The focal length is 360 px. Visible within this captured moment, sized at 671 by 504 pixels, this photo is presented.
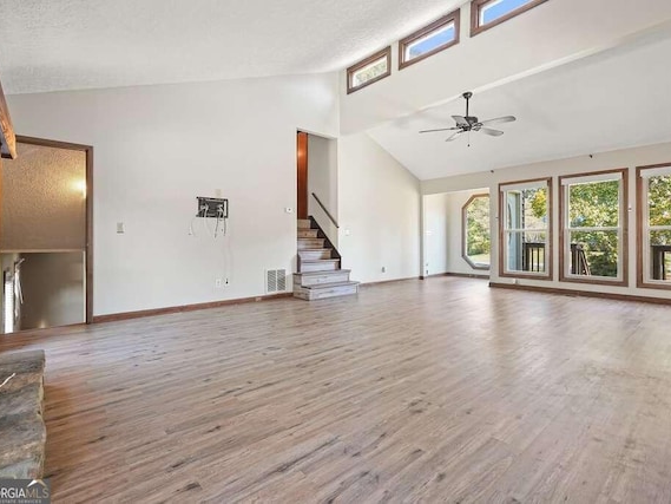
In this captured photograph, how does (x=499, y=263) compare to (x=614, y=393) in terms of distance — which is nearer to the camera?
(x=614, y=393)

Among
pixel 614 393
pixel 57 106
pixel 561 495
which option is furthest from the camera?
pixel 57 106

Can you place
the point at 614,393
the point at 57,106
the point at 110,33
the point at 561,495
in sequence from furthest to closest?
the point at 57,106
the point at 110,33
the point at 614,393
the point at 561,495

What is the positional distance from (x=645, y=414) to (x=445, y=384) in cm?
117

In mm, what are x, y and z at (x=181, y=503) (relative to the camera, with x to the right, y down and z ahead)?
(-605, 990, 1447)

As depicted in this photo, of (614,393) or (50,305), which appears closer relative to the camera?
(614,393)

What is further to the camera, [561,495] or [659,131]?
[659,131]

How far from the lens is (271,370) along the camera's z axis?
2943 mm

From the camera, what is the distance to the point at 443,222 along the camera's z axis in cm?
1032

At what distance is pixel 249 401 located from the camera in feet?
7.76

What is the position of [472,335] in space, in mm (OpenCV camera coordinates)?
(1502, 916, 3856)

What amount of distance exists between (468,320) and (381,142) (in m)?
5.12

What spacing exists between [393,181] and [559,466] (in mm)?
7640

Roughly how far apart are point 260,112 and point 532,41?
4.15 m

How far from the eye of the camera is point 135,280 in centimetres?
502

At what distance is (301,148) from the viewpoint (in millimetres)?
9029

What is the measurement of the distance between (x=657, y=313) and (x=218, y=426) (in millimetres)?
6005

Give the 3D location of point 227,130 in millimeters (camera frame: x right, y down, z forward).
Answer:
(-1716, -1935, 5815)

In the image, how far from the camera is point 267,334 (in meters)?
4.07

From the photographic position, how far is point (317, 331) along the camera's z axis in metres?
4.19

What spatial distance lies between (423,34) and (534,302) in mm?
4705

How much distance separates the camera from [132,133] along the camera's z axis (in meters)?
4.97

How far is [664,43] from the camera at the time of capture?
13.4 feet
